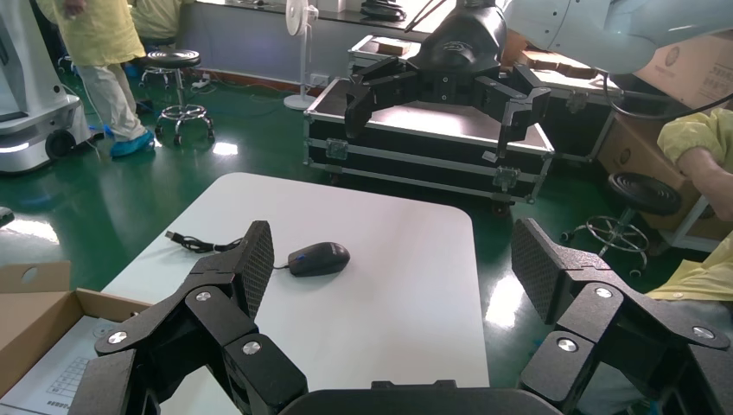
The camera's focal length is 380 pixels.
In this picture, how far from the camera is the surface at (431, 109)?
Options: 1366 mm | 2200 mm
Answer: 2200 mm
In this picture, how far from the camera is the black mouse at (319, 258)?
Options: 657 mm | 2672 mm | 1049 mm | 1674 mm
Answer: 657 mm
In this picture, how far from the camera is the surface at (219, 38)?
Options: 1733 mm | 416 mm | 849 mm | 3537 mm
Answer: 3537 mm
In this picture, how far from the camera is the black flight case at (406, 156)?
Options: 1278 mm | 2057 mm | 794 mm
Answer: 2057 mm
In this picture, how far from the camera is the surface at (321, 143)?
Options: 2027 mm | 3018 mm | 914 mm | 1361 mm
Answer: 2027 mm
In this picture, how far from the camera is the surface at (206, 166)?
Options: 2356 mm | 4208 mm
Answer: 2356 mm
